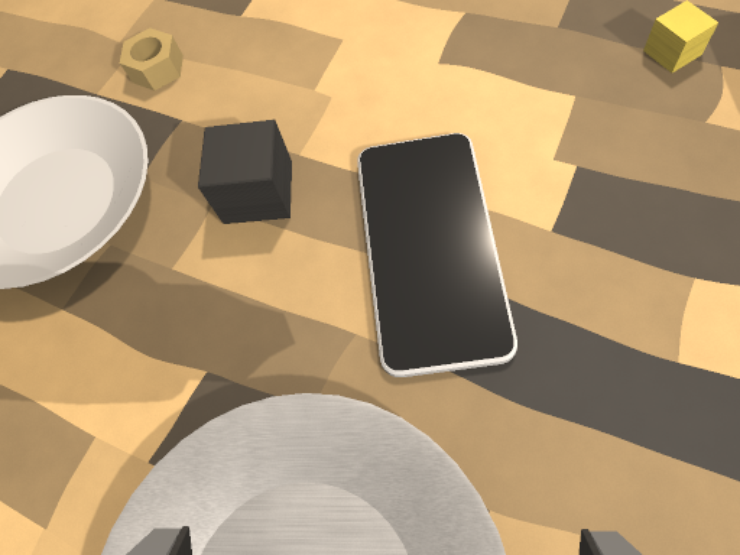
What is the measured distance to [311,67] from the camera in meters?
0.428

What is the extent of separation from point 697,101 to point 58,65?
18.80 inches

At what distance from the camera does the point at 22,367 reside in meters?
0.351

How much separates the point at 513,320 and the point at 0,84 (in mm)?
442

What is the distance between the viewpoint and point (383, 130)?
394 mm

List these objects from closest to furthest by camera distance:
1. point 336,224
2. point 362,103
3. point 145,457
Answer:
point 145,457, point 336,224, point 362,103

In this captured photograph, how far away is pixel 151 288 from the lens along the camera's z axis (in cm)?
36.4

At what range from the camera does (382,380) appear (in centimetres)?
32.0

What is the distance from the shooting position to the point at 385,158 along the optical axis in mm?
374

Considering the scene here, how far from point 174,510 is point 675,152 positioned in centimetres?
35.8

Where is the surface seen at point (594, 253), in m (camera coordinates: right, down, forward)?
(0.132, -0.014, 0.337)

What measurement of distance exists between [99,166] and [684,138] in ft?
1.294

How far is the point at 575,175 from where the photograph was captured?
36.1 centimetres

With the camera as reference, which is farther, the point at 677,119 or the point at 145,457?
the point at 677,119

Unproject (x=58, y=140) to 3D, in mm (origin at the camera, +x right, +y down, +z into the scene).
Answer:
(-228, -100, 418)

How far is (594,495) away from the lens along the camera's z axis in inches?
11.12
